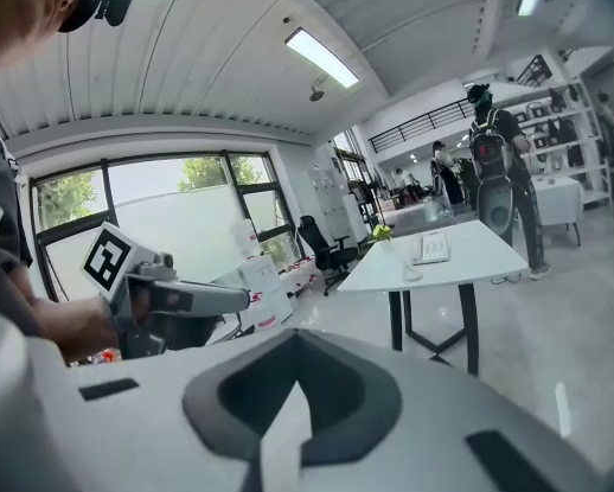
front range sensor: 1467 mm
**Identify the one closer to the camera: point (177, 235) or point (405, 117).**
point (177, 235)

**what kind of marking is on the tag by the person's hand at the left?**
a black and white square marker pattern

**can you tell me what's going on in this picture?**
it's a wide-angle view of a bright indoor workspace with a gripper in front, a white table, large windows, and people standing further back near shelves.

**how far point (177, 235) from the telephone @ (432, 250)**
2.56 m

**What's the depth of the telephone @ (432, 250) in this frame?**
0.68 m

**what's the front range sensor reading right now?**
1467 mm

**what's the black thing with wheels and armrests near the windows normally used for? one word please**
sitting

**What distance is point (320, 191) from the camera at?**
3.01 m

